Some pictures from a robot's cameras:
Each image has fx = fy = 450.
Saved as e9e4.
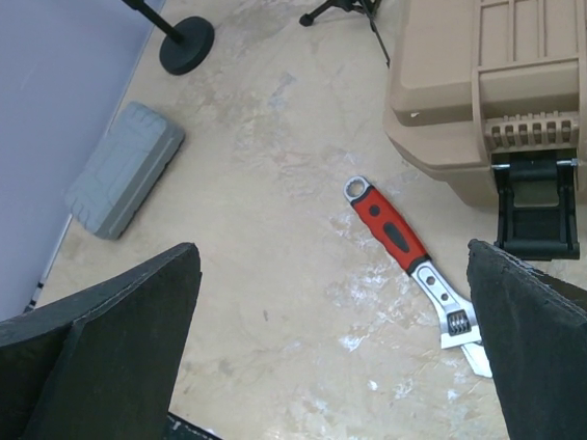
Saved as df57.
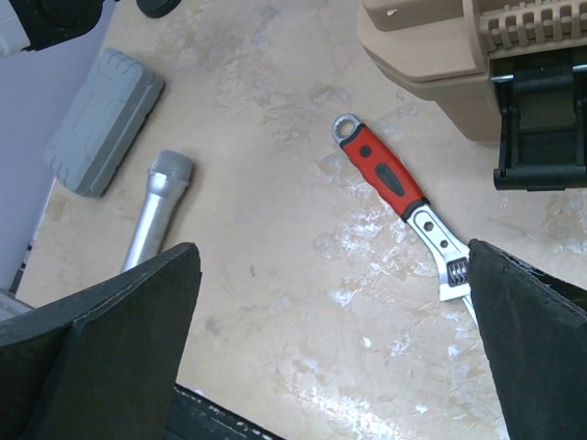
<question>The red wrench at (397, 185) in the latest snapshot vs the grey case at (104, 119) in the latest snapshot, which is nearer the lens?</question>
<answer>I'd say the red wrench.</answer>
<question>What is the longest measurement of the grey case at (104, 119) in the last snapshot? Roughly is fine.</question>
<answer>I'd say 8 inches.</answer>
